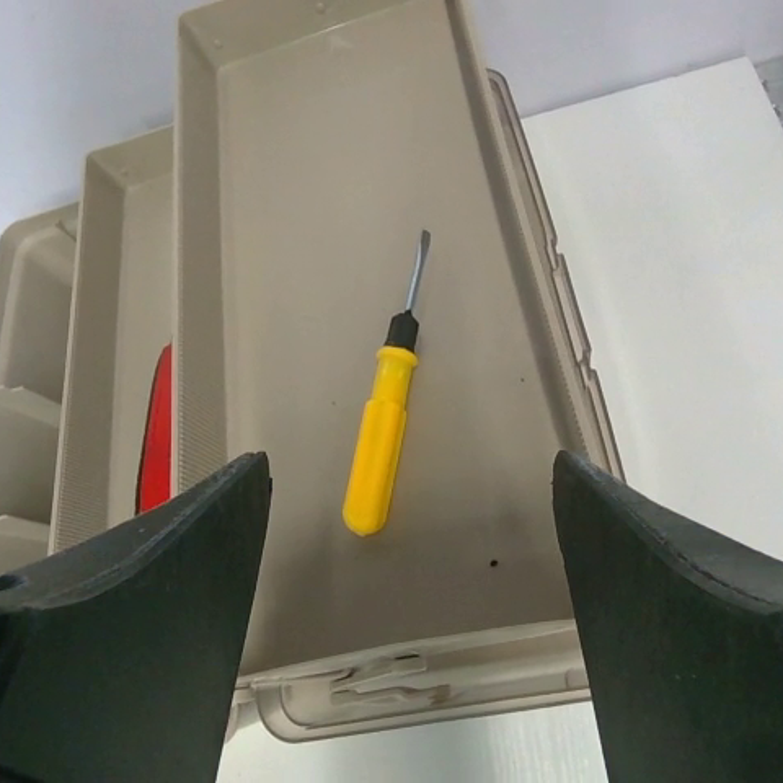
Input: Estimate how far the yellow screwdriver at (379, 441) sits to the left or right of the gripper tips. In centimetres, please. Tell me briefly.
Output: Measured left/right from the fingertips, the yellow screwdriver at (379, 441) sits 1.3 centimetres left.
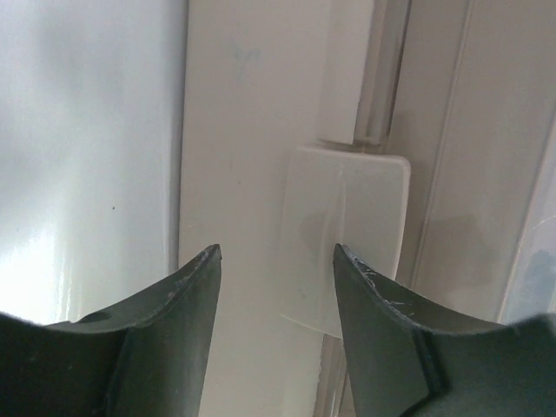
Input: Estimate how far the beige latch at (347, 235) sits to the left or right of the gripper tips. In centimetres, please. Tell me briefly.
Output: Measured left/right from the fingertips, the beige latch at (347, 235) sits 3.1 centimetres right.
